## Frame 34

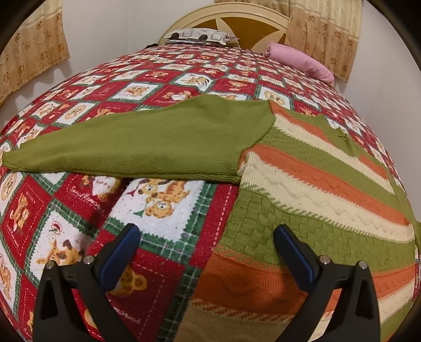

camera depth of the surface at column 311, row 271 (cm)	5.7
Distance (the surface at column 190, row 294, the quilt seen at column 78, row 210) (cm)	11.4
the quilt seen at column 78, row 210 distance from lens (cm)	10.7
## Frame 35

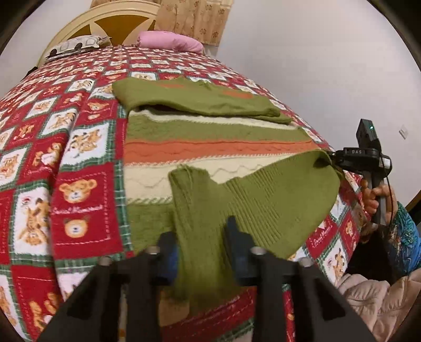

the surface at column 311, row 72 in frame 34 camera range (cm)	76.0
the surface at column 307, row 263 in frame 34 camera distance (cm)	6.2
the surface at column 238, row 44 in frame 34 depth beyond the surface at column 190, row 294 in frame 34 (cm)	104.3
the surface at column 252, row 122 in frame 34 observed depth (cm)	19.4
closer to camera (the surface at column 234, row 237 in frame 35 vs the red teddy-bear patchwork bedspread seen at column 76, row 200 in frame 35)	surface at column 234, row 237 in frame 35
